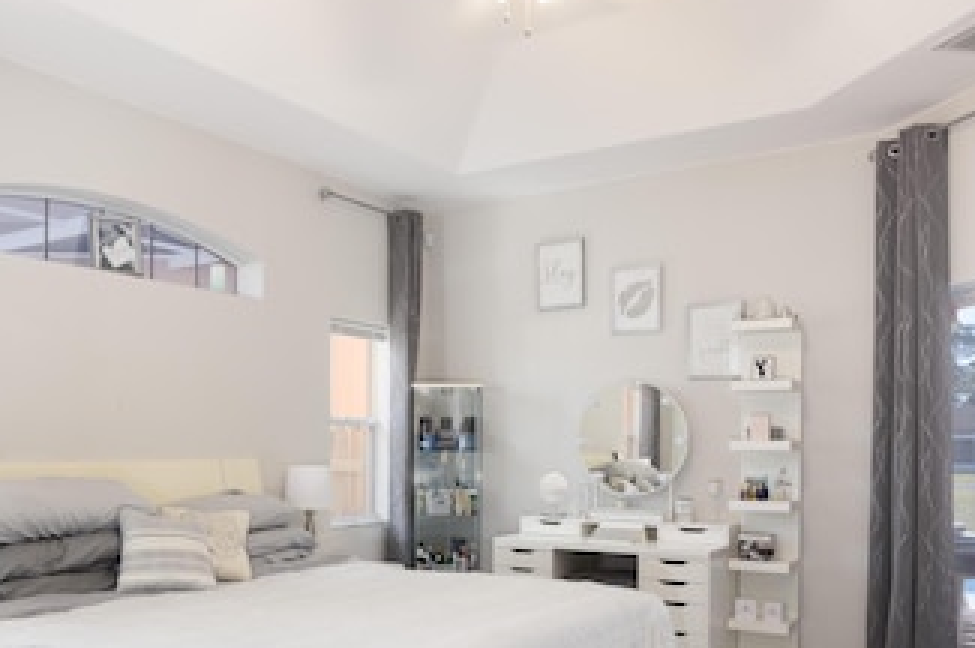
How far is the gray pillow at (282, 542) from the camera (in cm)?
413.7
